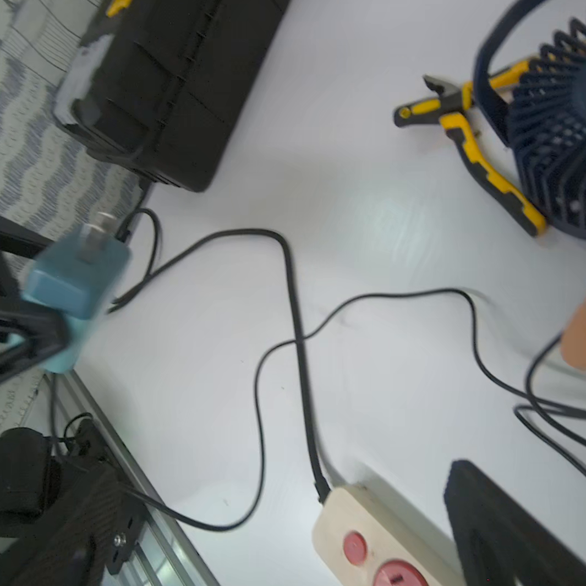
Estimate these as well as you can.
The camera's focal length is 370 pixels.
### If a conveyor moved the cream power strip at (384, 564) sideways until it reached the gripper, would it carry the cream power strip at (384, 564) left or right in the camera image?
left

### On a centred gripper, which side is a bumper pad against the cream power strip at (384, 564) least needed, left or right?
left

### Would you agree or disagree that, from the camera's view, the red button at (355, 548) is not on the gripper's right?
disagree

